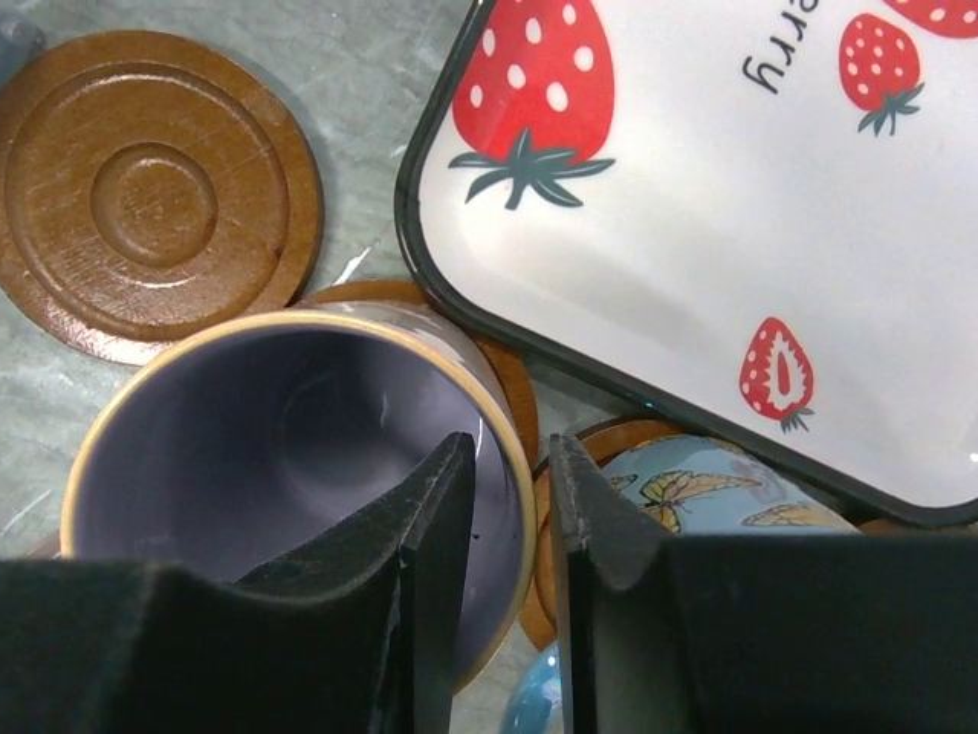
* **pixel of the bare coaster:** (145, 191)
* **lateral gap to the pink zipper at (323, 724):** Can't see any pink zipper.
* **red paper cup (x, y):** Red paper cup not visible.
